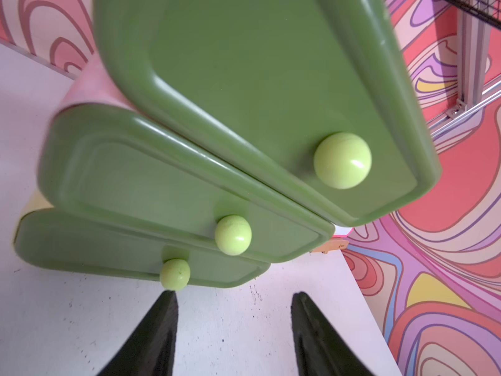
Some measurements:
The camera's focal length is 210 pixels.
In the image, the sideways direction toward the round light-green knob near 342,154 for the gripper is right.
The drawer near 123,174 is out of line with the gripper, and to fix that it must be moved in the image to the right.
